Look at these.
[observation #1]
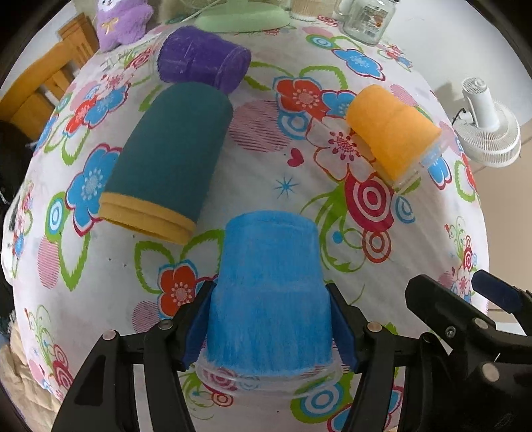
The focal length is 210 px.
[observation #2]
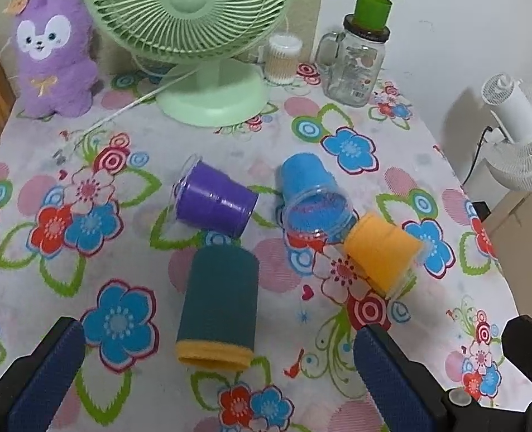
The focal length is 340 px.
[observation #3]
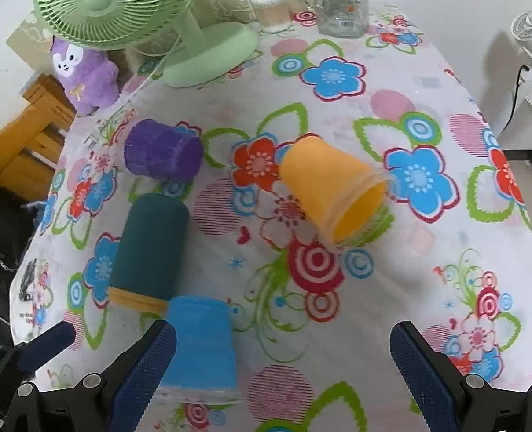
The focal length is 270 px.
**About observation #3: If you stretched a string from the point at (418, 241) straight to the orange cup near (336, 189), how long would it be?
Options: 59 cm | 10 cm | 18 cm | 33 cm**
10 cm

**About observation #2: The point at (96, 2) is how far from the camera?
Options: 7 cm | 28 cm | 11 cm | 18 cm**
28 cm

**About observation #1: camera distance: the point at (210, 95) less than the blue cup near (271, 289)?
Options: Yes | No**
No

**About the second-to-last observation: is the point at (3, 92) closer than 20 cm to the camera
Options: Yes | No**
No

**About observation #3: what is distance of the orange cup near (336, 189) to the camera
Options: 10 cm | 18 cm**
18 cm

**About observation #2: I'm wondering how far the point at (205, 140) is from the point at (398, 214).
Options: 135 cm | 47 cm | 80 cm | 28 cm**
28 cm

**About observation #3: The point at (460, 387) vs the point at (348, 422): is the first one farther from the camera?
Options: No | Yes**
No

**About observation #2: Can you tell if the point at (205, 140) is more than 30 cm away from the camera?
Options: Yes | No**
Yes

